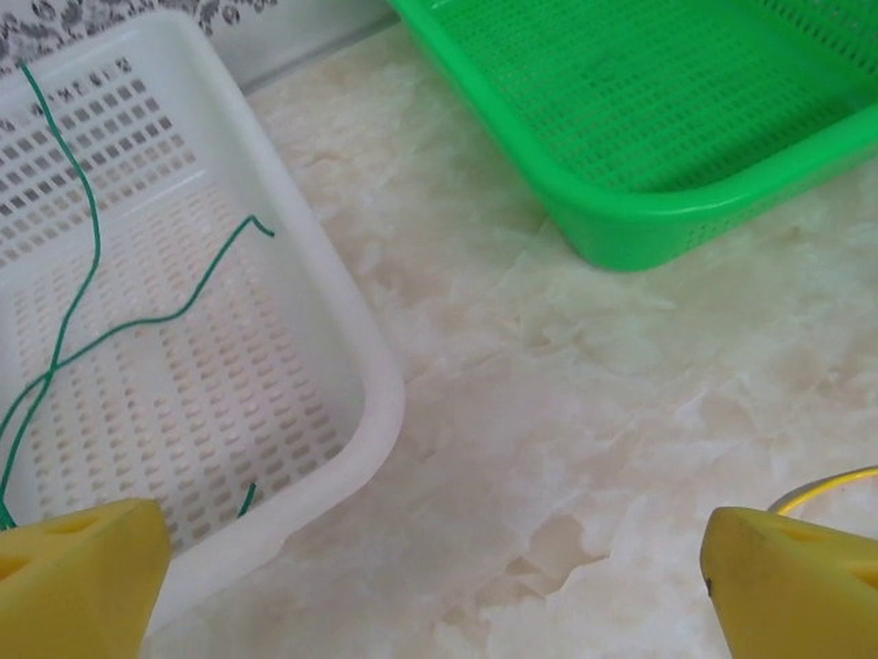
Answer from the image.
- If the gripper moves 400 mm in the direction it points, is it still short of the white basket at (269, 390), or not?
- no
- Operator question: is the green basket at (656, 120) on the right of the gripper?
- yes
- Along the gripper's pointing direction, how far is the fingertip plane from the green basket at (656, 120)?
- The green basket at (656, 120) is 306 mm ahead.
